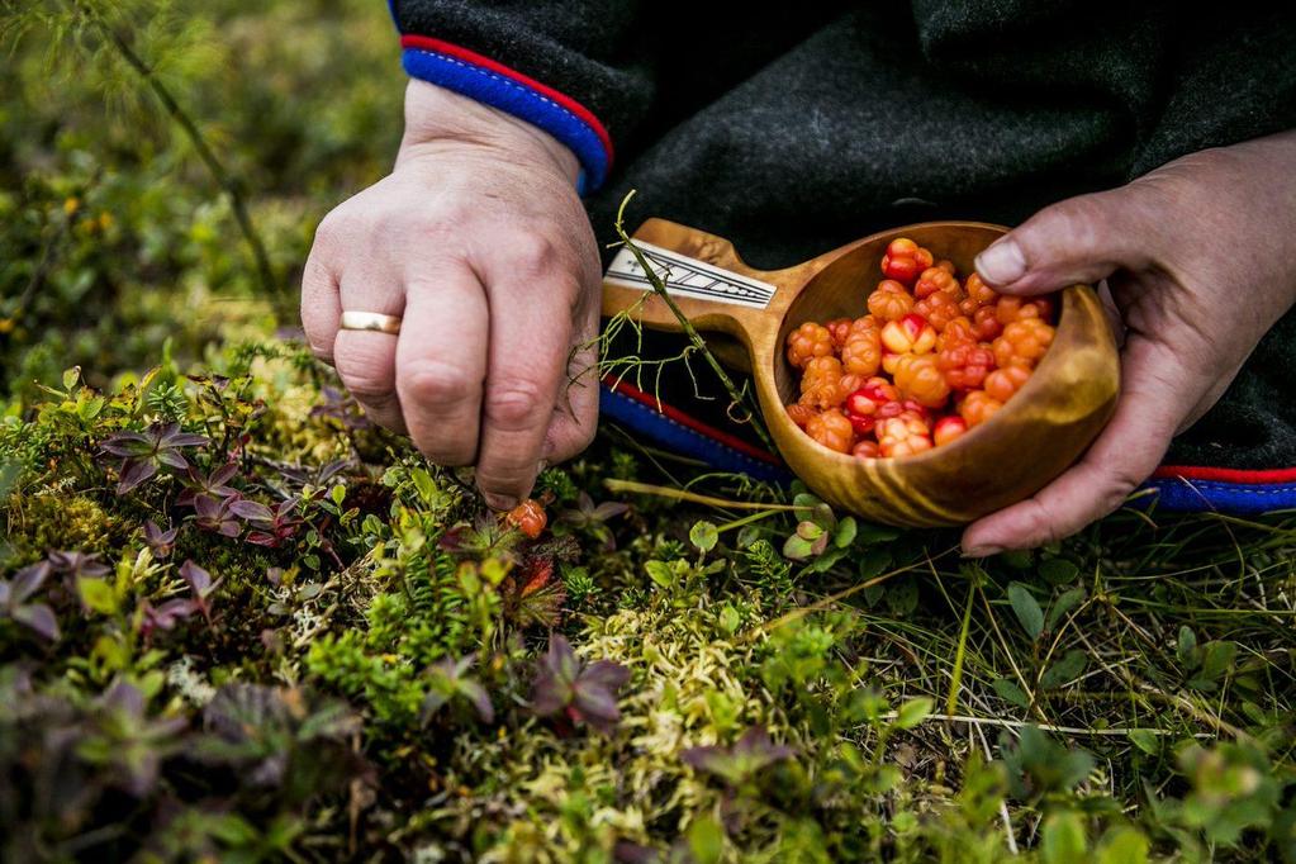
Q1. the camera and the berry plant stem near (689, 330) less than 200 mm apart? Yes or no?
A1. No.

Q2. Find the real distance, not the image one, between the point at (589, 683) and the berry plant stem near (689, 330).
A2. Around 127 mm.

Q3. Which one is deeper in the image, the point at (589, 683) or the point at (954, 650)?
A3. The point at (954, 650).

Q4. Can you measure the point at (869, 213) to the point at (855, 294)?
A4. Around 46 mm.

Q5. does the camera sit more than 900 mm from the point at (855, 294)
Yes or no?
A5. No.

